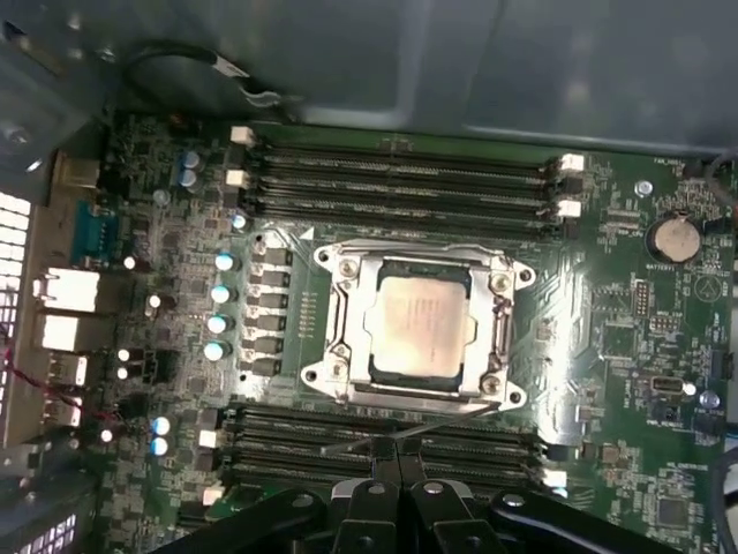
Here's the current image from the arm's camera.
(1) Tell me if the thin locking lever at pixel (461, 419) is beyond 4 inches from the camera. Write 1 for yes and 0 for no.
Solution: 1
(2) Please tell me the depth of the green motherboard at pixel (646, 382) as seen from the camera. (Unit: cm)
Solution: 20.6 centimeters
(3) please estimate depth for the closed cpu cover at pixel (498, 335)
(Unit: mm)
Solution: 205 millimeters
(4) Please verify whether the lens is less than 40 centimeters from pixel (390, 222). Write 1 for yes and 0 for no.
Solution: 1
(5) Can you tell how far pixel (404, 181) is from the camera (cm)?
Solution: 21.3 centimeters
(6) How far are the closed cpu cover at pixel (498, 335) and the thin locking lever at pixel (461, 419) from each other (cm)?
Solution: 4.2 centimeters
